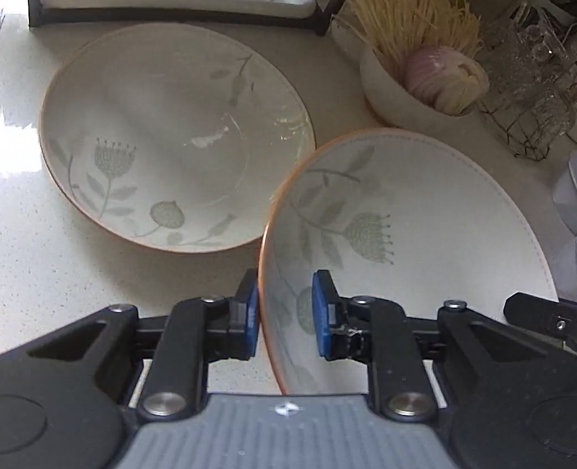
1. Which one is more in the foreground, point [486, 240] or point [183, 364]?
point [183, 364]
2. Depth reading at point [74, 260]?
8.9 inches
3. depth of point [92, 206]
8.7 inches
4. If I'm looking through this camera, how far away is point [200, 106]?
12.1 inches
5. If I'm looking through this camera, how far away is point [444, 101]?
12.4 inches
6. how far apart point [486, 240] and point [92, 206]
8.9 inches
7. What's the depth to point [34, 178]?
9.2 inches
